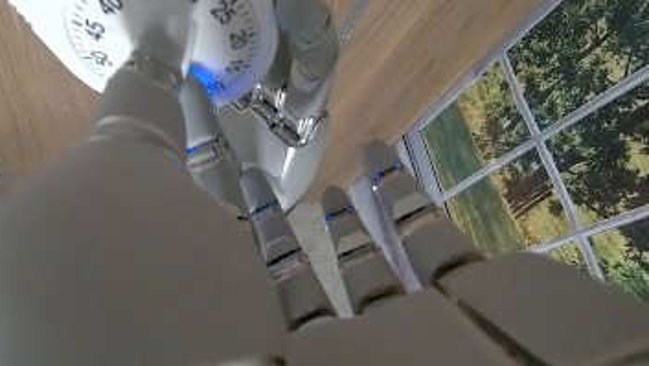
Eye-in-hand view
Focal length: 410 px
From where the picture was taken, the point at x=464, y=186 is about 0.752 m away.
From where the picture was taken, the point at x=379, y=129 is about 0.825 m away.
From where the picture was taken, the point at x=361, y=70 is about 0.634 m away.
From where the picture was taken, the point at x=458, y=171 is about 0.760 m away.
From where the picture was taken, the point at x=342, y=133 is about 0.798 m away.
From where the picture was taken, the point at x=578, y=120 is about 0.586 m away.
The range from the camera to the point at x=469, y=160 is 0.739 m.
